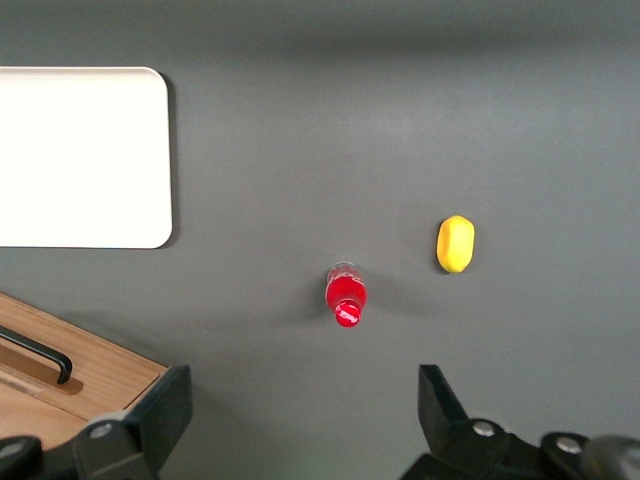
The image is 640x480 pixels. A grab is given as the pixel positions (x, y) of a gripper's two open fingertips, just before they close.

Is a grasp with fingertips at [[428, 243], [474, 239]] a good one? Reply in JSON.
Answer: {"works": true}

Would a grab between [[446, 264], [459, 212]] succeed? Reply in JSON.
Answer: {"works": false, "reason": "finger_hits_object"}

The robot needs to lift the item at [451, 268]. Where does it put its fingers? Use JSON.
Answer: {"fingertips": [[423, 250], [480, 236]]}

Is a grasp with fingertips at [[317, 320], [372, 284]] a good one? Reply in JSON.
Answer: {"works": true}

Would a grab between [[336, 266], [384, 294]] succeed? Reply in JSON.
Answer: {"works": false, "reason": "misses"}

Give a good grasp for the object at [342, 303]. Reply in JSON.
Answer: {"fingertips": [[325, 306], [368, 297]]}

